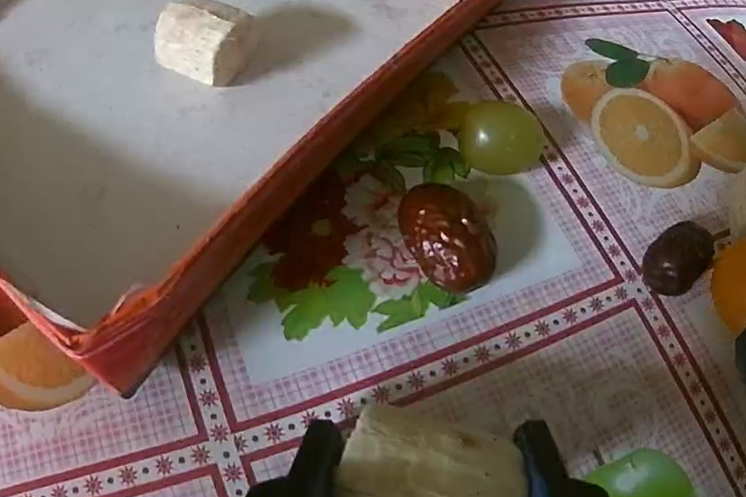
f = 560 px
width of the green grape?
Best guess: 0.024 meters.

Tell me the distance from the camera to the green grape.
Looks like 0.152 meters.

